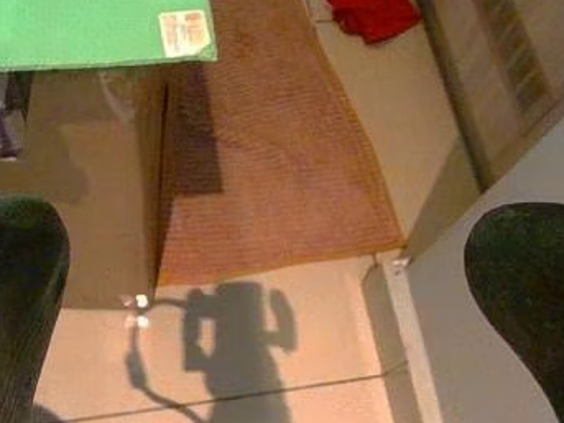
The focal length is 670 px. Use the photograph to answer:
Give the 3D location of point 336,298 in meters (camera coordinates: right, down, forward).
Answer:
(0.066, 0.110, 0.852)

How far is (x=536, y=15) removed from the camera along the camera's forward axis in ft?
2.376

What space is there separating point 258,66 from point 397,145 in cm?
22.6

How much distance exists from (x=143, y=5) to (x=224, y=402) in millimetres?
564

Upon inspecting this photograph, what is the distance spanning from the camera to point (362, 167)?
91.7cm

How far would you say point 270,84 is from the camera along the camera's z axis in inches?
36.96

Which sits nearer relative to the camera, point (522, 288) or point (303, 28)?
point (522, 288)

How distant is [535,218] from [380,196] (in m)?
0.819

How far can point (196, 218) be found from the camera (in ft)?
2.822

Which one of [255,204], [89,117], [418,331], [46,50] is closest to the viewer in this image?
[46,50]

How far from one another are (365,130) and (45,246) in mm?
870

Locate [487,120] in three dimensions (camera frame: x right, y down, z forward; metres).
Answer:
(0.253, -0.113, 0.843)

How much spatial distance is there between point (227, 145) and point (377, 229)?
230mm

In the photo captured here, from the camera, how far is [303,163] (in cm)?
90.6

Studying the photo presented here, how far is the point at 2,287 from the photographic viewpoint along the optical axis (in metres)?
0.076

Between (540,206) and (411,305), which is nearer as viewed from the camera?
(540,206)

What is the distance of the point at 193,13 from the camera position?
0.337m

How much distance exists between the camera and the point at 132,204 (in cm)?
53.5

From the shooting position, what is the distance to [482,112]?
2.783ft

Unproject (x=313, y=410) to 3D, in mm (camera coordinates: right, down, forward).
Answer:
(34, 235, 798)

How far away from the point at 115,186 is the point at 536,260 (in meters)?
0.445

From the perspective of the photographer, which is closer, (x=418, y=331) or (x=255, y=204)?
(x=418, y=331)

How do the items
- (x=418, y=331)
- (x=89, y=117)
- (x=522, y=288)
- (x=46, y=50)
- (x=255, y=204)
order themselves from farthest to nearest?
(x=255, y=204)
(x=418, y=331)
(x=89, y=117)
(x=46, y=50)
(x=522, y=288)
